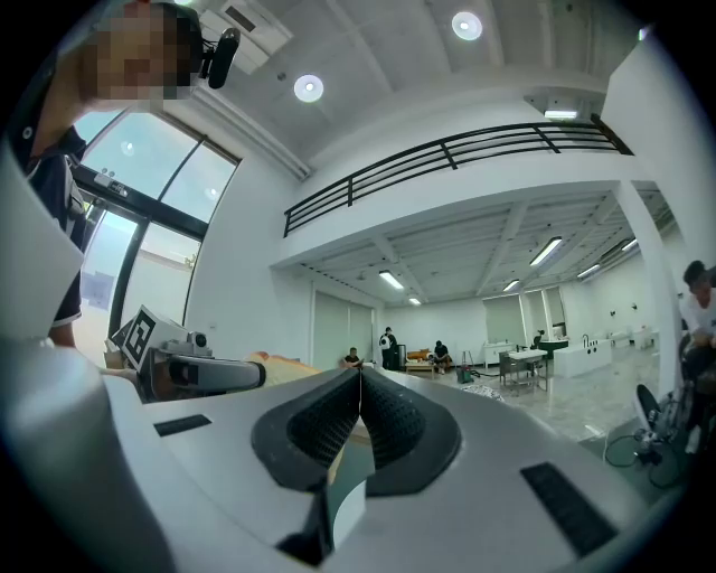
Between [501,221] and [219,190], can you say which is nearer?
[501,221]

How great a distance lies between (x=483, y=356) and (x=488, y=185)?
5.46 meters

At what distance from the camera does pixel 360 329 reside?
17.014 feet

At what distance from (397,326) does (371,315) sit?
1.15 m

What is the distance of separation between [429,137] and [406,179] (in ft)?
3.81

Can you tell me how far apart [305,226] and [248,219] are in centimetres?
111.9

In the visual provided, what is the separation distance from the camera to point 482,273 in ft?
13.09

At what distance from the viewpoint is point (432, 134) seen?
85.16 inches

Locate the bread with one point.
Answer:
[285,364]

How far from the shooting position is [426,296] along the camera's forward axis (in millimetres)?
5710

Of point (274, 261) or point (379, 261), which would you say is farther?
point (379, 261)

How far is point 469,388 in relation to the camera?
81.8cm

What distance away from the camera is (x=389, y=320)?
631.0 centimetres

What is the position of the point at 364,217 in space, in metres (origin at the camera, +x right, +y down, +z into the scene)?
(0.058, -0.869, 2.058)

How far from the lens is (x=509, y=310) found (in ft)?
15.37

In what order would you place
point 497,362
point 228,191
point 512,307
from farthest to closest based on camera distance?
point 512,307 → point 497,362 → point 228,191

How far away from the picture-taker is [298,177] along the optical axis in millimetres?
3658

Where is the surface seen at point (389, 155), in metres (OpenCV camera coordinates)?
(0.524, -2.266, 2.475)
